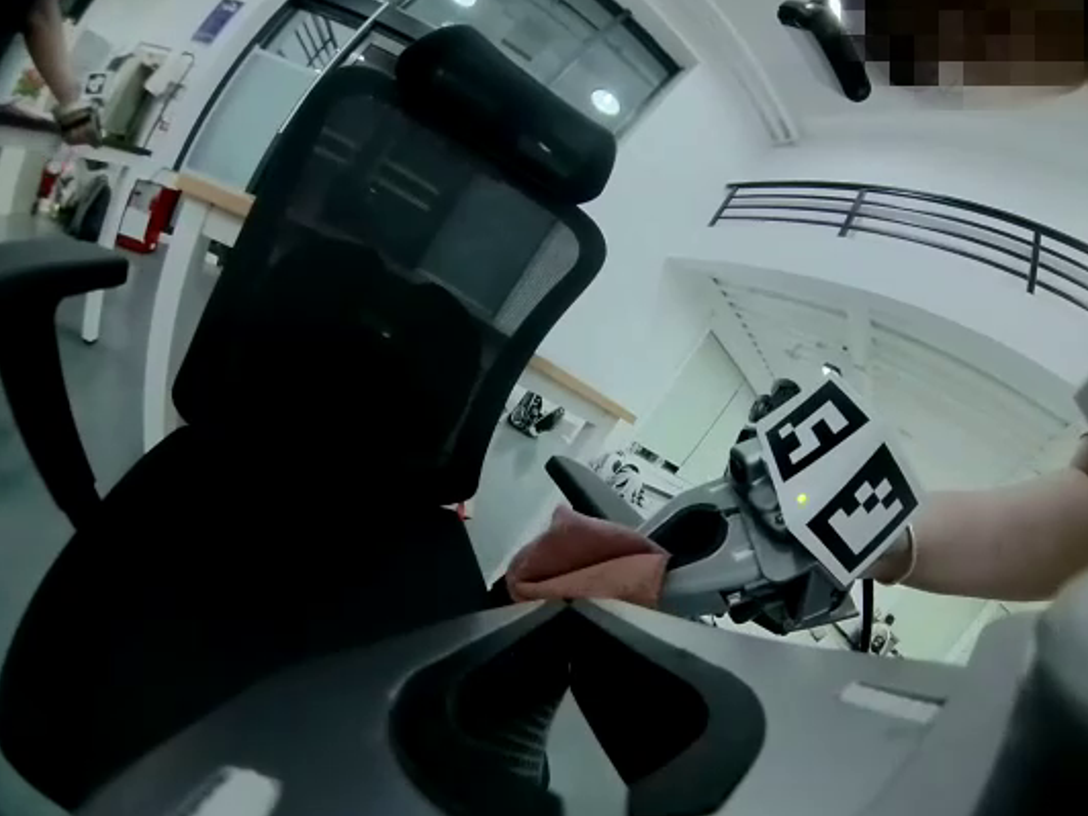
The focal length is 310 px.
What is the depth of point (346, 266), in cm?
30.9
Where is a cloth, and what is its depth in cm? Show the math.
Location: (583, 555)
Edge pixels: (517, 552), (668, 559)
Span in pixels = sqrt((668 - 517)^2 + (559 - 552)^2) = 151 px
Actual span ≈ 9.5 cm
Distance from the camera = focal length * actual span / span in pixels = 310 * 9.5 / 151 = 19.5 cm
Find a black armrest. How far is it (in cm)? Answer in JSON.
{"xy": [579, 483], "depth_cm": 35.1}
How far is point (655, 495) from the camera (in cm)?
403.9
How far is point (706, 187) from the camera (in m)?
2.643
